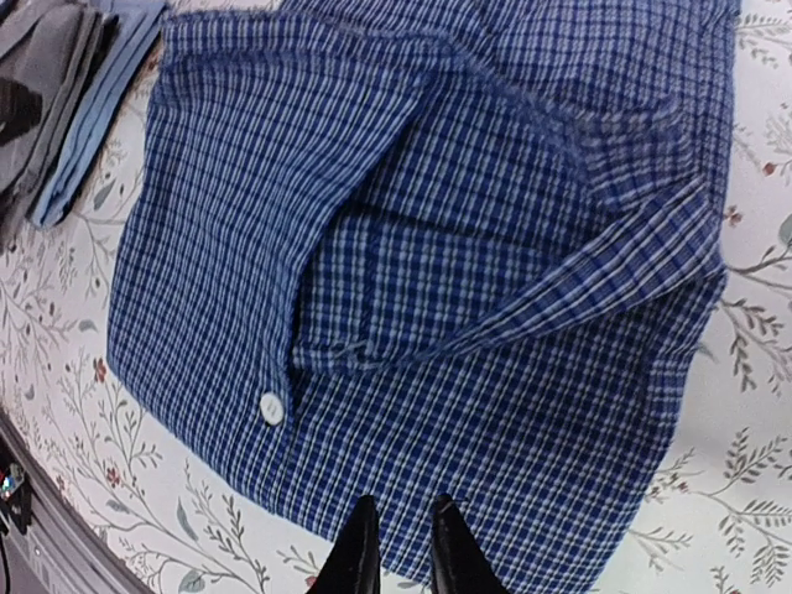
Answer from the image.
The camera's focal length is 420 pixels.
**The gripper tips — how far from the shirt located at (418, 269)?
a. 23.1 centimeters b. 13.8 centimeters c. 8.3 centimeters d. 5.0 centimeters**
c. 8.3 centimeters

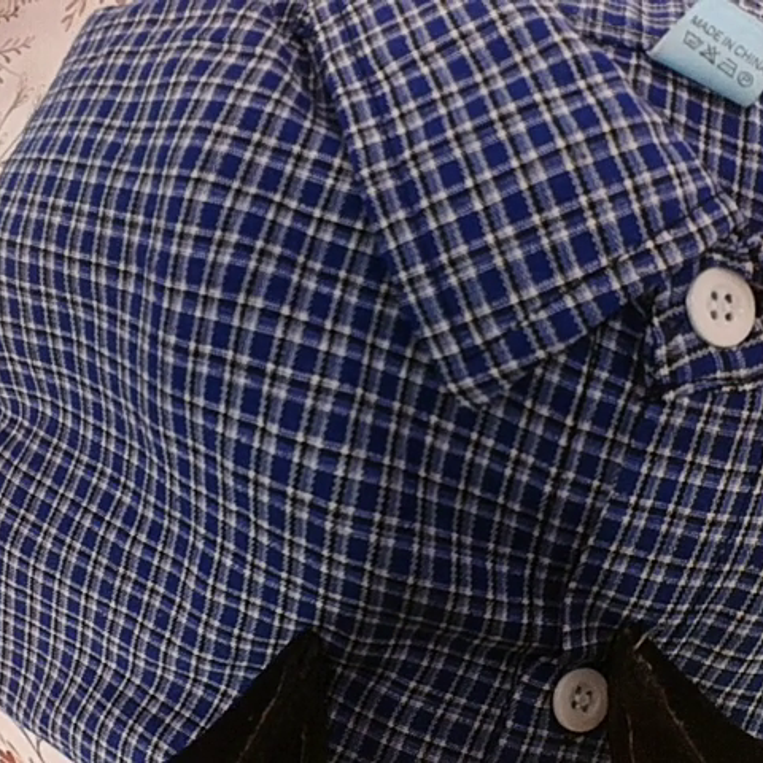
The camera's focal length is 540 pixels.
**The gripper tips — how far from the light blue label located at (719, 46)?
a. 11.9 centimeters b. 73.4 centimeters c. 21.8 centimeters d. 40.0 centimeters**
a. 11.9 centimeters

